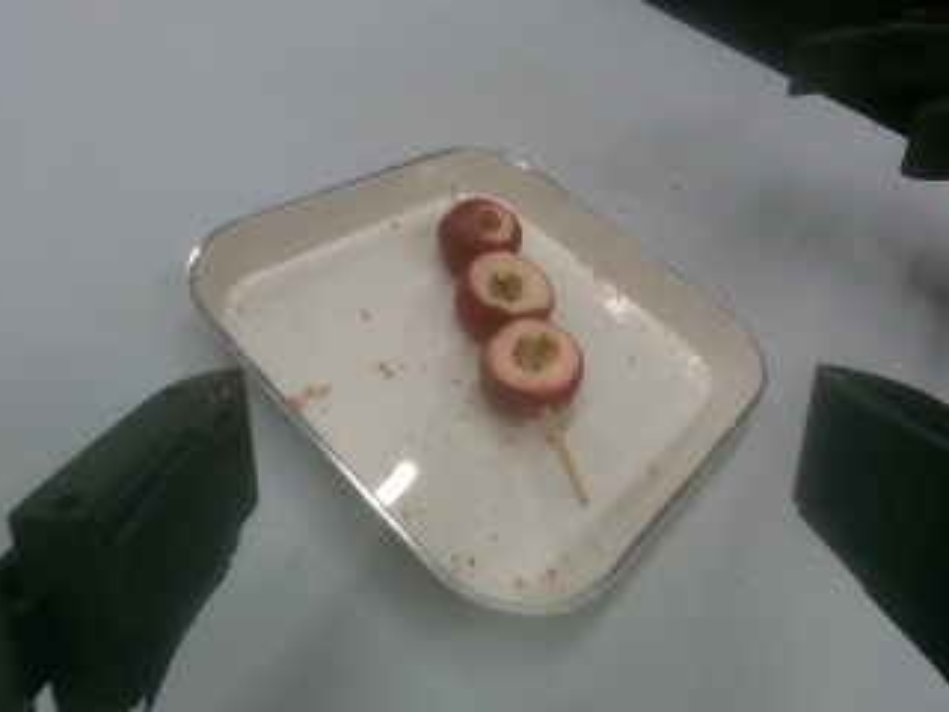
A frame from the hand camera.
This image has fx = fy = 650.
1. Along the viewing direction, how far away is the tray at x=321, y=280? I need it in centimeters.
21.6 centimeters
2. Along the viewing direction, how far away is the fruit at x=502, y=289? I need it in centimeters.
21.9 centimeters
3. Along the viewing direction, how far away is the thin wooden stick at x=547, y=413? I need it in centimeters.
18.4 centimeters
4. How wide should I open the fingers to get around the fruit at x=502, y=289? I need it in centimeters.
3.2 centimeters
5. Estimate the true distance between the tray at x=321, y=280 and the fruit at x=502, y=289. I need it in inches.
2.4 inches
